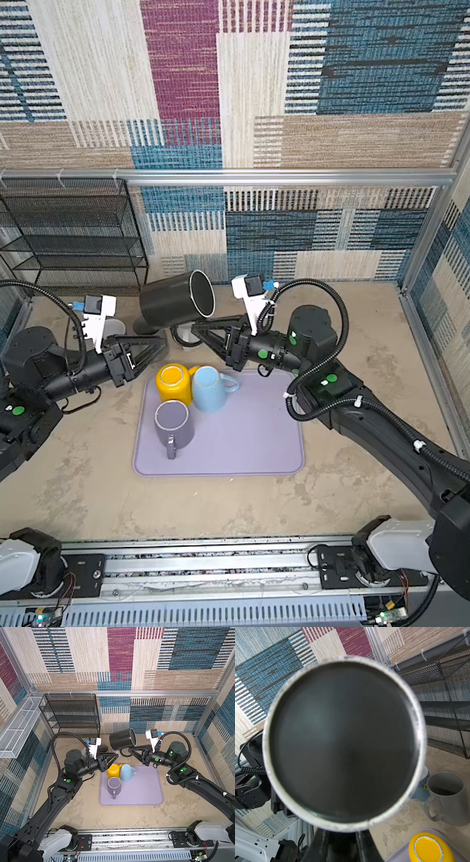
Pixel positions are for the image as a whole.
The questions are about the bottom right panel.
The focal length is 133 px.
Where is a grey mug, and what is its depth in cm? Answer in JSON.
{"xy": [447, 797], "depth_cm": 31.5}
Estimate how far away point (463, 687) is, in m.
0.443
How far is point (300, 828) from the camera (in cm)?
66.1
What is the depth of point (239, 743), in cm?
60.2
